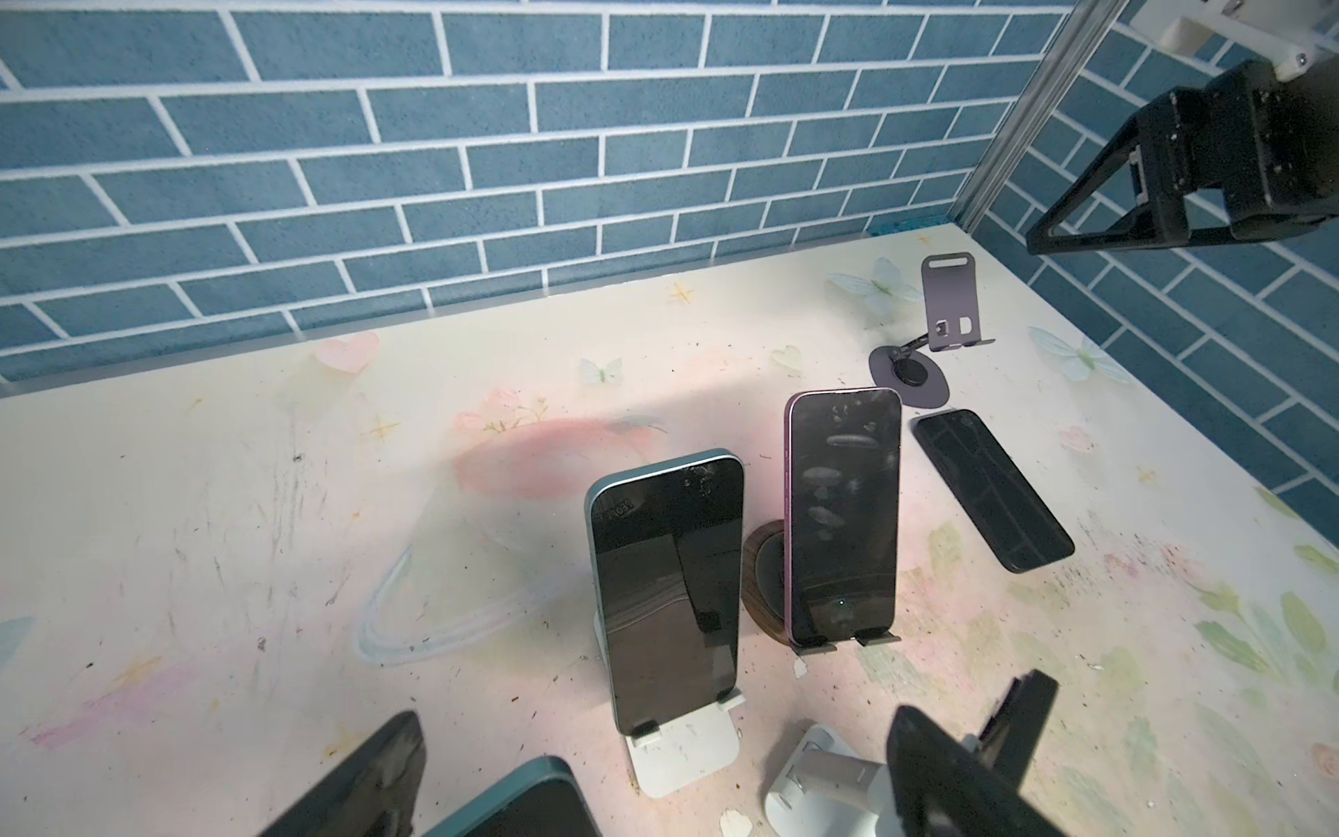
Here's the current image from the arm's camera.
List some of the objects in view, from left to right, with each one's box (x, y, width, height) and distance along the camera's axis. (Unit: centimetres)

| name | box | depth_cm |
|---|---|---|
| light blue smartphone | [424, 756, 176, 81] | 13.0 |
| black smartphone | [587, 449, 157, 287] | 20.1 |
| white phone stand | [594, 613, 151, 186] | 27.9 |
| white phone stand | [764, 723, 139, 114] | 24.5 |
| black smartphone | [784, 388, 117, 260] | 26.9 |
| dark gray phone stand | [868, 252, 126, 157] | 42.7 |
| black smartphone | [911, 409, 164, 164] | 39.8 |

